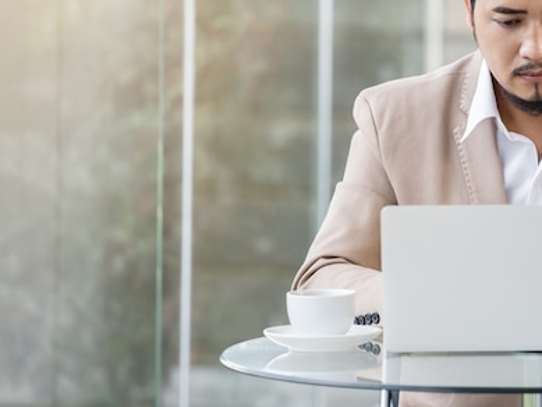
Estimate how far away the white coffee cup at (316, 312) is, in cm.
322.8
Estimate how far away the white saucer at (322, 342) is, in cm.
320.2
